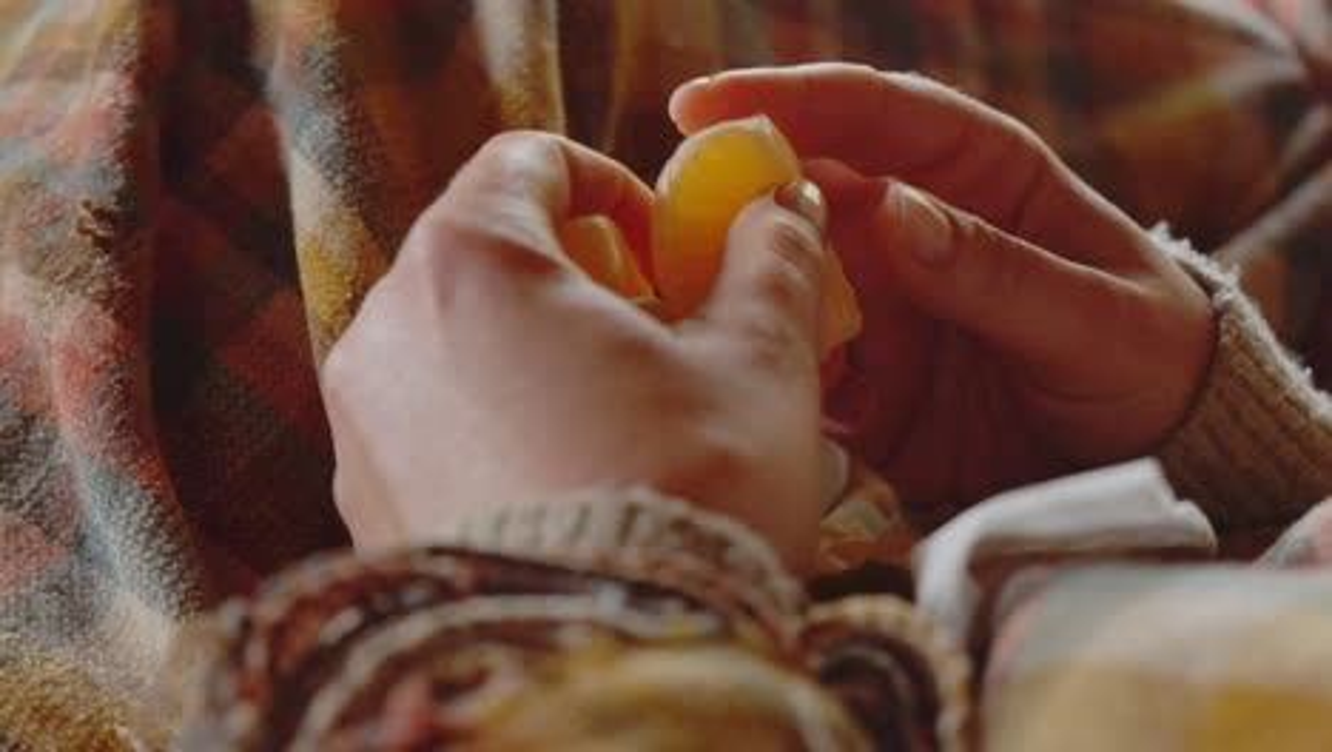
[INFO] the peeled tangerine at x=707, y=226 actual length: 2.1 inches.
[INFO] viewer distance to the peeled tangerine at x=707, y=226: 22.0 inches.
